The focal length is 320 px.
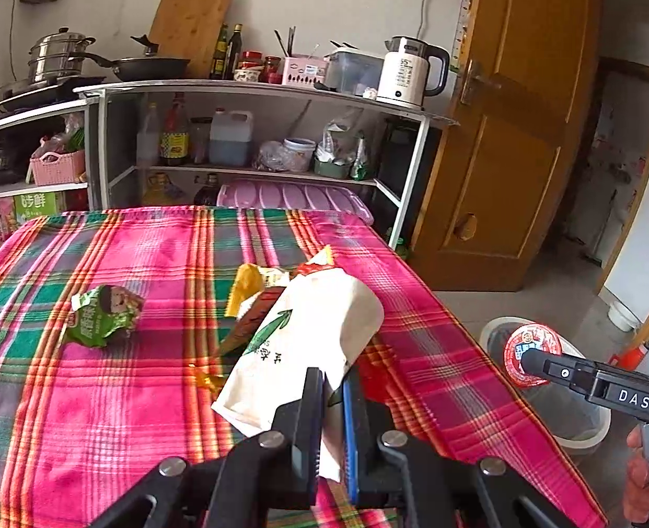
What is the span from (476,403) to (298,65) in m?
1.06

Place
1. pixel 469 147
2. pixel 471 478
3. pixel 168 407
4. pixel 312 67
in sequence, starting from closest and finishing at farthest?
pixel 471 478 < pixel 168 407 < pixel 312 67 < pixel 469 147

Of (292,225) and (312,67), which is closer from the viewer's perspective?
(292,225)

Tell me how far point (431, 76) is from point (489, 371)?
3.193 ft

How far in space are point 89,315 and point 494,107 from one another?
4.251 feet

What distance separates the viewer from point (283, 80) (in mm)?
939

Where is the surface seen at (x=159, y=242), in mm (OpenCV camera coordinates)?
(-207, -30, 367)

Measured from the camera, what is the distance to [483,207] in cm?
121.0

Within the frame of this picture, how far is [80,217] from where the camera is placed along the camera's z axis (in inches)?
15.28

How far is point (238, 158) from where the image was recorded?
1149mm

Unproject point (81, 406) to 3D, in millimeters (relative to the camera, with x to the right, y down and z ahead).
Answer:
(-172, 95, 161)

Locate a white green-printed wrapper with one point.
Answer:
[304, 346]

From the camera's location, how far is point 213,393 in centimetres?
20.4

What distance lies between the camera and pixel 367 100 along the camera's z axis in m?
0.85

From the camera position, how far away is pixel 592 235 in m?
2.60

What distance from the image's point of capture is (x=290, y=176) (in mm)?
1193

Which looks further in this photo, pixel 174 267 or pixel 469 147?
pixel 469 147

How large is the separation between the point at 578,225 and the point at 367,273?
3.30 m
